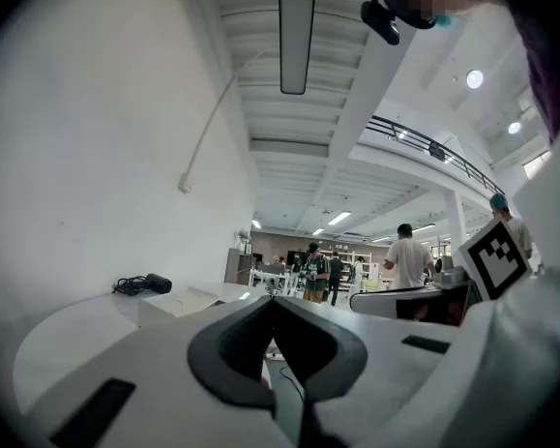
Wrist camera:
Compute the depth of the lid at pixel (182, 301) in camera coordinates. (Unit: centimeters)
Roughly 36.2 centimeters.
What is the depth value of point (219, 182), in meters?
Roughly 1.178 meters.
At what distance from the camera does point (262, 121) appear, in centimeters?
Roughly 161.5 centimeters.
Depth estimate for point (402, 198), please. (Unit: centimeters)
Roughly 278.7 centimeters.
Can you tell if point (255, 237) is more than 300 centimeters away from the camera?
Yep.
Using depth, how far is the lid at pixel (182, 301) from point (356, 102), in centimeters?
Roughly 191.1 centimeters.
